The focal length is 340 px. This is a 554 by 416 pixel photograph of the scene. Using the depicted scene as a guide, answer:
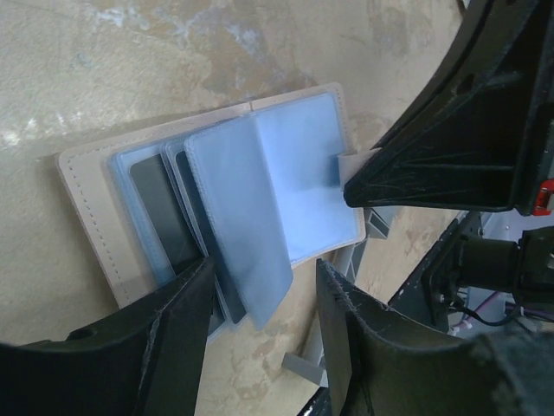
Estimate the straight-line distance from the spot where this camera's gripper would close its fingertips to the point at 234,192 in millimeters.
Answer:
35

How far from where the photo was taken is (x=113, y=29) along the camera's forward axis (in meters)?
0.13

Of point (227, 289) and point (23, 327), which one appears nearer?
point (23, 327)

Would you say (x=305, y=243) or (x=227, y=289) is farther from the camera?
(x=305, y=243)

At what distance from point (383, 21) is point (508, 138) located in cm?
19.1

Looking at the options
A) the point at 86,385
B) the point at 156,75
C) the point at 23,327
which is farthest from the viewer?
the point at 156,75

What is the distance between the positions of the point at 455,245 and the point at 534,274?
8.6 centimetres

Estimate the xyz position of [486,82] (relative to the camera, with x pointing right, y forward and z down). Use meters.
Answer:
(0.081, 0.133, -0.051)

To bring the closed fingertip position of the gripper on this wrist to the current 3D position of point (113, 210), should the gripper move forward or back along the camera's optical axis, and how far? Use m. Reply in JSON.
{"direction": "back", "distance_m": 0.024}

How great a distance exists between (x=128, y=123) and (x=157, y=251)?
0.180 feet

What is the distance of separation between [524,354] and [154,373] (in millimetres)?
72

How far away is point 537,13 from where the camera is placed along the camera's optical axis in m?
0.12

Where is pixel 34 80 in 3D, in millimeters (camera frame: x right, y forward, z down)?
(-86, 116, -45)

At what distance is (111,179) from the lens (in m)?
0.12

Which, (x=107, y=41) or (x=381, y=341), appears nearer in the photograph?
(x=381, y=341)

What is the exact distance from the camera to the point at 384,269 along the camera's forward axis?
31.3 centimetres

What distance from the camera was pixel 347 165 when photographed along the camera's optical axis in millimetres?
189

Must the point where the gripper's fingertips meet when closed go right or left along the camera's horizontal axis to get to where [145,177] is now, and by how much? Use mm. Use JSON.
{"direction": "left", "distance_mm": 45}

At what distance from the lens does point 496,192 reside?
160 millimetres

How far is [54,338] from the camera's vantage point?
0.12 m

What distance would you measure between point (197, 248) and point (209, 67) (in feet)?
0.29

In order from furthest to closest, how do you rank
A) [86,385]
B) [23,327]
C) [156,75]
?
[156,75], [23,327], [86,385]

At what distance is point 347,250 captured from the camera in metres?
0.23

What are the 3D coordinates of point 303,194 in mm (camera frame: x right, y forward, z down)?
(12, 199, -10)

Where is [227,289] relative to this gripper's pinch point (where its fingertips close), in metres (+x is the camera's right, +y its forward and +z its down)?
(-0.017, 0.003, 0.011)

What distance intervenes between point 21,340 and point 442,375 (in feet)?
0.45

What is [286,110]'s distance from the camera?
18.8 cm
